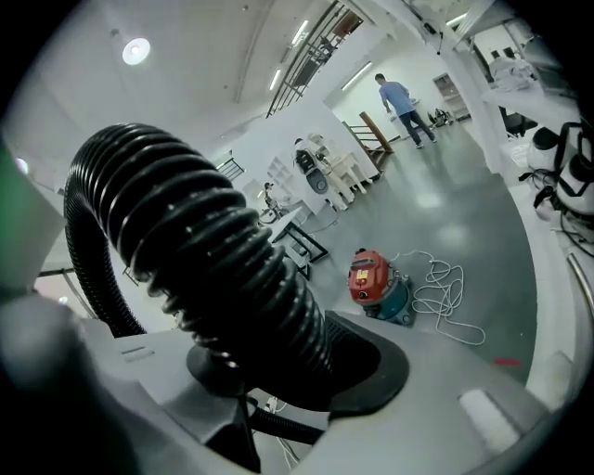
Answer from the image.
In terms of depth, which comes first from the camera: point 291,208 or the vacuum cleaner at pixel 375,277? The vacuum cleaner at pixel 375,277, it seems.
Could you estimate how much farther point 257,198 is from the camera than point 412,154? By about 3.51 m.
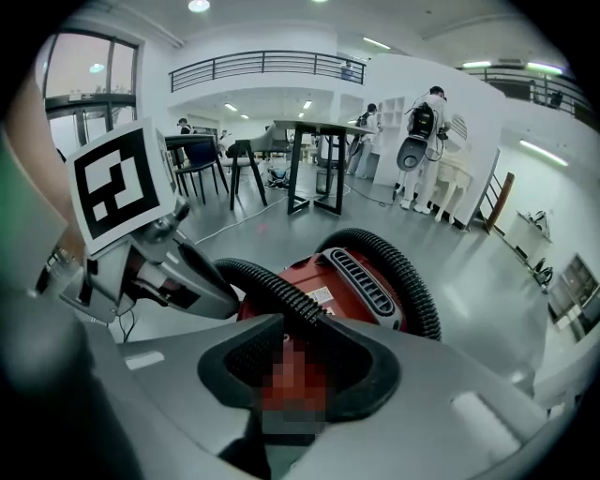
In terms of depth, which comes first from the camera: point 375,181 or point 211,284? Point 211,284, it seems.
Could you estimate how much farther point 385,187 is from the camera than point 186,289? By about 2.42 m.
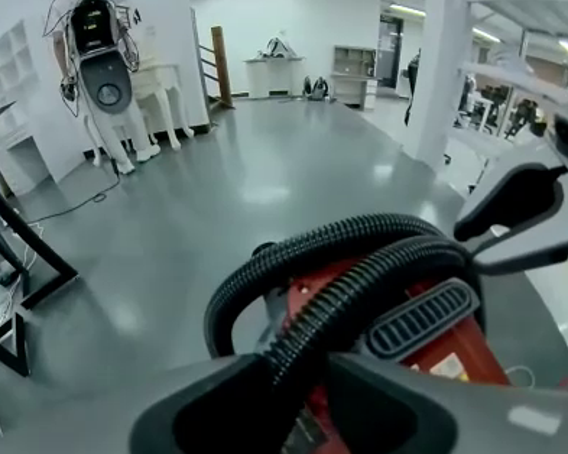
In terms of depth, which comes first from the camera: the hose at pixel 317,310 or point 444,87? The hose at pixel 317,310, it seems.
